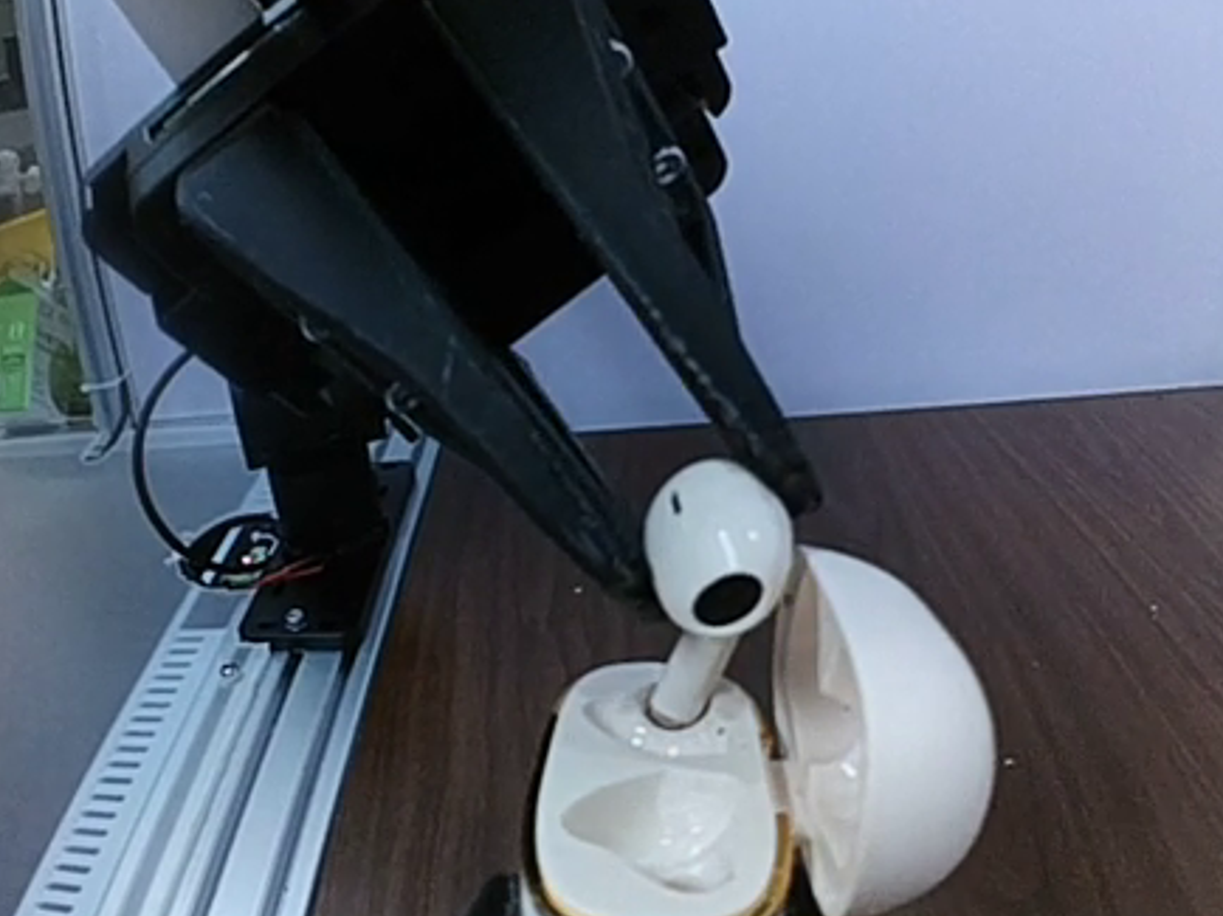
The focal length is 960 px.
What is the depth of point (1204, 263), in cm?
73.2
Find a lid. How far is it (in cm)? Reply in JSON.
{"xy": [886, 734], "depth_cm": 7.2}
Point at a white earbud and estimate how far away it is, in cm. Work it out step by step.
Location: (717, 525)
Edge pixels: (719, 460), (719, 677)
Span in pixels = 677 - 460 = 217 px
Real span ≈ 2.1 cm
Depth = focal length · real span / span in pixels = 960 · 2.1 / 217 = 9.3 cm
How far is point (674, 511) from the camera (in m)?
0.092
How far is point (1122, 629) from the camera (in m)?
0.444
